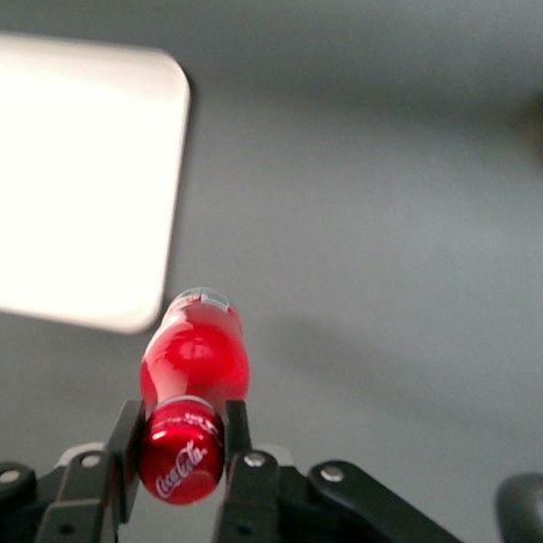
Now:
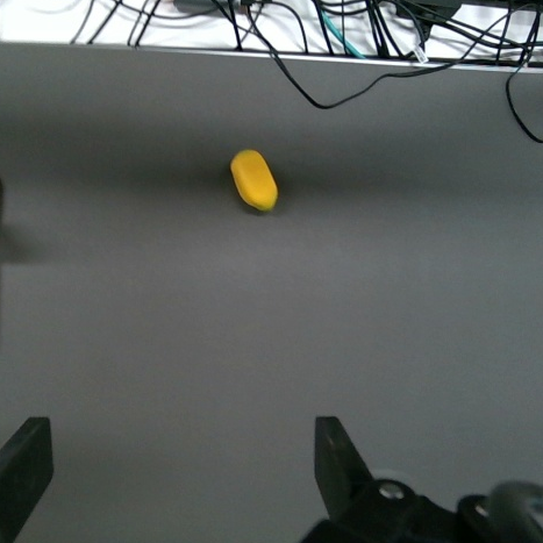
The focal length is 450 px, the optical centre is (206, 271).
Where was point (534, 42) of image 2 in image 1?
out of view
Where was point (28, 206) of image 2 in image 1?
[229, 127]
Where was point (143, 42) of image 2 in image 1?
out of view
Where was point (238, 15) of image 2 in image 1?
out of view
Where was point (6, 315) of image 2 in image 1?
[181, 274]
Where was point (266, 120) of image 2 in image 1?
out of view
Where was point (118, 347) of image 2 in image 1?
[323, 340]
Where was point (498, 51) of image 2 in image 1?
out of view
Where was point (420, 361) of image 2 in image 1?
out of view
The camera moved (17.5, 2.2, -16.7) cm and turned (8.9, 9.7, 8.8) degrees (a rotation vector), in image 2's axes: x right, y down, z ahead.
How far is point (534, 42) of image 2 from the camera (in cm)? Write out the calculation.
In image 1: out of view, so can't triangulate
Estimated depth ~ 67.9 cm
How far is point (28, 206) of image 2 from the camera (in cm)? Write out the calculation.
In image 1: (229, 127)
Lens distortion: small
Without the rotation = (229, 127) rotated by (-8.9, -9.7, -8.8) degrees = (137, 204)
Shift in x = 137 - 28 = 109 px
Pixels from centre = 137 - 206 = -69 px
Depth = (focal length * move right - pixels from centre * move ahead) / shift = (450 * 17.5 - (-69) * (-16.7)) / 109 = (7875 - 1152.3) / 109 = 6722.7 / 109 = 61.7 cm
